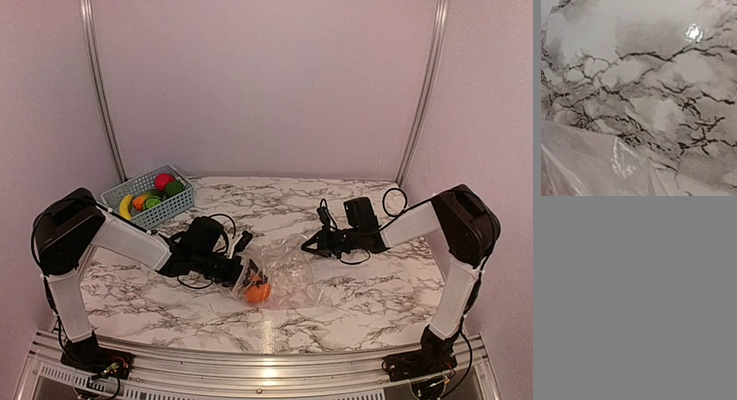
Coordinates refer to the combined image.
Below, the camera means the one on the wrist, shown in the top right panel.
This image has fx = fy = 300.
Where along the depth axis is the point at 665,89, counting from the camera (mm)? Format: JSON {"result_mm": 144}
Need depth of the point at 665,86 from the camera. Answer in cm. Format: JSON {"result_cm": 14.4}
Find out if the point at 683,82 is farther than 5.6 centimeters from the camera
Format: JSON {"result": true}
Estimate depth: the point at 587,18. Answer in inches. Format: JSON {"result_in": 7.6}
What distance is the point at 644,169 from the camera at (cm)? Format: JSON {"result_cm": 14.9}
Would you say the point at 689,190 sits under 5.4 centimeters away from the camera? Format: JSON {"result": false}
